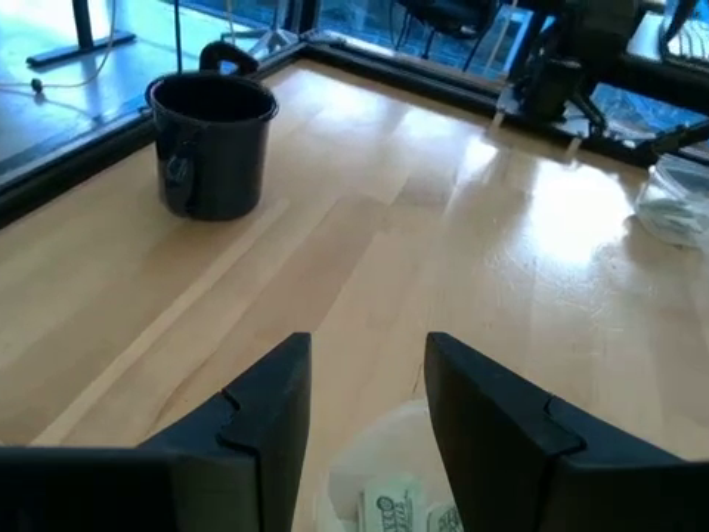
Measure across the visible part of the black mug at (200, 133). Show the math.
Actual span ≈ 8.4 cm
Edge pixels: (156, 140), (268, 124)
Apparent span = sqrt((268 - 156)^2 + (140 - 124)^2) = 113 px
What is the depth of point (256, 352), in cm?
30.4
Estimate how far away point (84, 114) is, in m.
2.167
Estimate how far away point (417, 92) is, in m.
0.719
